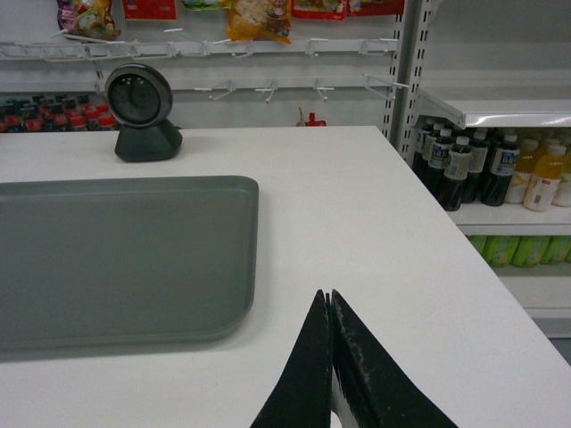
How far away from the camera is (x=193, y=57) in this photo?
1.076m

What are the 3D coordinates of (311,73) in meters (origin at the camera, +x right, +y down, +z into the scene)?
(0.064, -0.456, 1.113)

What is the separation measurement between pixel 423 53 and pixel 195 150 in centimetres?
84.8

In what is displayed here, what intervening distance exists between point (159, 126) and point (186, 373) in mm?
422

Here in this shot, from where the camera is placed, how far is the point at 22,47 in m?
1.038

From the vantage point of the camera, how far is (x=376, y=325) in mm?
274

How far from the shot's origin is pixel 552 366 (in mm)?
242

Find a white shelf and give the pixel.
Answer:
(500, 111)

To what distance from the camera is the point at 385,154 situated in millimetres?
583

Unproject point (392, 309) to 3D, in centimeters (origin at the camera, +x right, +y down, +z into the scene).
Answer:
(8.2, 7.4, 28.8)

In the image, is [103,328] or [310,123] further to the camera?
[310,123]

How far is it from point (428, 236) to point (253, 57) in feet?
2.973

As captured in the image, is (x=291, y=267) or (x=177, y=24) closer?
(x=291, y=267)

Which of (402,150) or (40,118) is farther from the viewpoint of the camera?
(402,150)

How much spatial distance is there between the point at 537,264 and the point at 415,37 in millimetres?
869

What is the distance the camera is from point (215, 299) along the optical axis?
294 millimetres

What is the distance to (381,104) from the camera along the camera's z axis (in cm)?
117.9

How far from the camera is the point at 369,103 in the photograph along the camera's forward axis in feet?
3.854
